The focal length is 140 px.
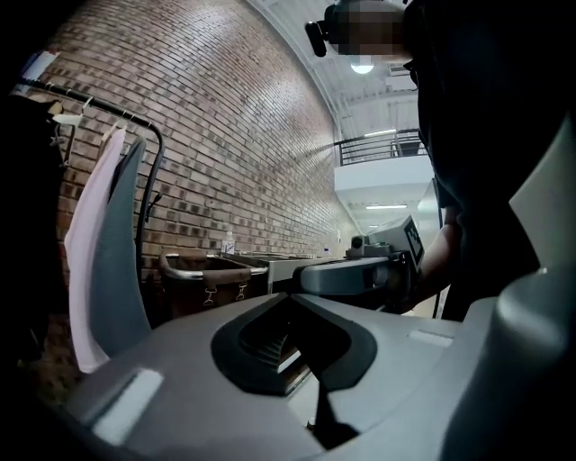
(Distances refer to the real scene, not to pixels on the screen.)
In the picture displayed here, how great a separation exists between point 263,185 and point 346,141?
323.3 cm

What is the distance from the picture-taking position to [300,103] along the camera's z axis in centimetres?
174.5

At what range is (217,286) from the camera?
0.336 meters

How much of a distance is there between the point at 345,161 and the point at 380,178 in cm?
109.4

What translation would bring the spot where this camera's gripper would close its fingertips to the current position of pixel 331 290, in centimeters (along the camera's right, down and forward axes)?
(3.4, 0.6, 1.2)

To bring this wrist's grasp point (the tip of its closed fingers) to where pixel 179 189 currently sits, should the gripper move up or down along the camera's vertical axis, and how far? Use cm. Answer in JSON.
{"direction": "up", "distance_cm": 26.2}

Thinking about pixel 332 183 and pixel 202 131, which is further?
pixel 332 183

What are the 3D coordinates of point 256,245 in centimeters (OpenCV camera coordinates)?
(-24.3, 12.8, 105.0)

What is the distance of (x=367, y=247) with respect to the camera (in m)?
0.180

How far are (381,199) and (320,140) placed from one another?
2121mm

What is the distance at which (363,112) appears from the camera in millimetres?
3166

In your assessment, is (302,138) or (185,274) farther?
(302,138)

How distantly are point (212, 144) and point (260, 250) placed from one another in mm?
841

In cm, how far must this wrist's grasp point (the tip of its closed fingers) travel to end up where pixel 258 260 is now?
43.1

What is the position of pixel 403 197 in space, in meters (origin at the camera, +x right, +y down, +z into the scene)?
(2.824, -0.770, 2.688)

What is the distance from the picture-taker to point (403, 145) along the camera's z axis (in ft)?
7.458

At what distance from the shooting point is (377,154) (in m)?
2.712

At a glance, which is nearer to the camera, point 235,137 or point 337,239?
point 235,137

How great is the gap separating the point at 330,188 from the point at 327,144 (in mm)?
1051

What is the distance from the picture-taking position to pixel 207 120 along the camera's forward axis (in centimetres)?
66.4

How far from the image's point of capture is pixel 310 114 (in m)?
2.041

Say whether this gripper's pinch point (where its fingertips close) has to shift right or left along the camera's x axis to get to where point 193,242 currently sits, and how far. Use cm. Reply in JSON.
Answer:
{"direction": "left", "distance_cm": 52.2}

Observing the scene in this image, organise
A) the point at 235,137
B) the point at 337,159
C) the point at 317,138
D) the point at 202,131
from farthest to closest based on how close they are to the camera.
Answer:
the point at 337,159 → the point at 317,138 → the point at 235,137 → the point at 202,131

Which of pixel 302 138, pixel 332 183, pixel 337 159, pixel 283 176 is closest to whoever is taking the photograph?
pixel 283 176

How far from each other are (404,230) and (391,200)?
390.4 cm

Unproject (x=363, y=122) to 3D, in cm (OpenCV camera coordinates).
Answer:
(246.6, -348.7, 344.7)

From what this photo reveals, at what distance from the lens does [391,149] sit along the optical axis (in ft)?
8.211
